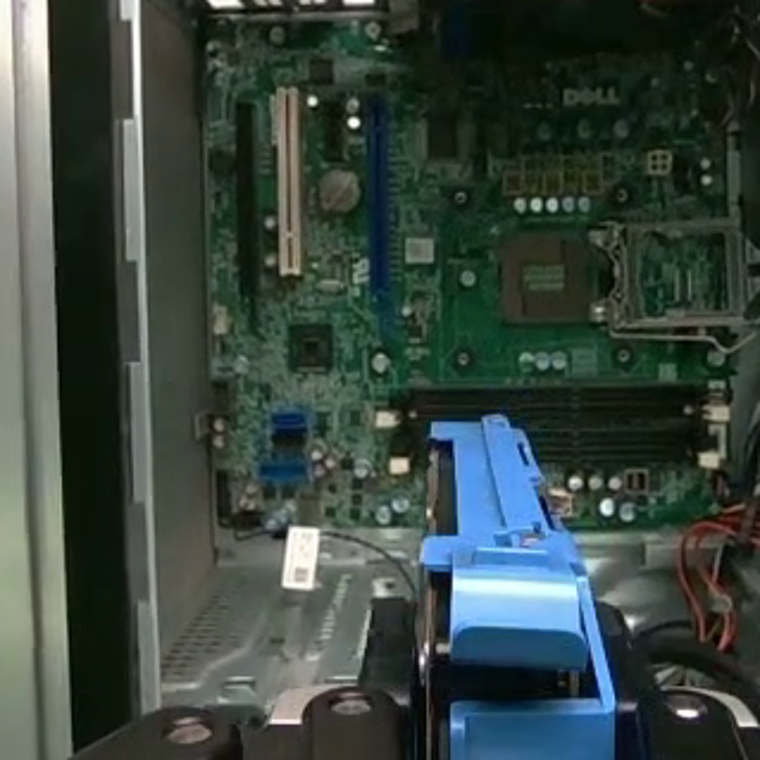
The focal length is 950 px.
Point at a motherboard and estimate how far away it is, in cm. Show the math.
Pixel: (468, 237)
Edge pixels: (214, 276), (747, 273)
Apparent span = √((747 − 214)² + (276 − 273)²) = 533 px
Real span ≈ 24.4 cm
Depth = focal length × real span / apparent span = 950 × 24.4 / 533 = 43.5 cm
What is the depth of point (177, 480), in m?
0.40
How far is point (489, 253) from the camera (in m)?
0.44
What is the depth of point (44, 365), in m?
0.47
